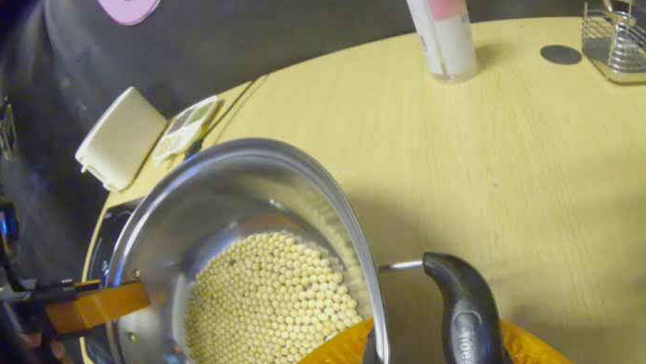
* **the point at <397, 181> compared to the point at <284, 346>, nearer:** The point at <284, 346>
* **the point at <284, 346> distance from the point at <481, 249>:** 169 mm
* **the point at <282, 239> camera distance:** 240 mm
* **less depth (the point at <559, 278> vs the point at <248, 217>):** The point at <559, 278>
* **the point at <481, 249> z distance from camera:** 194 mm
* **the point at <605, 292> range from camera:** 123 mm
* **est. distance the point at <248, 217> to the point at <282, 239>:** 40 mm
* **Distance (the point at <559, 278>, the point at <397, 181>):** 168 mm
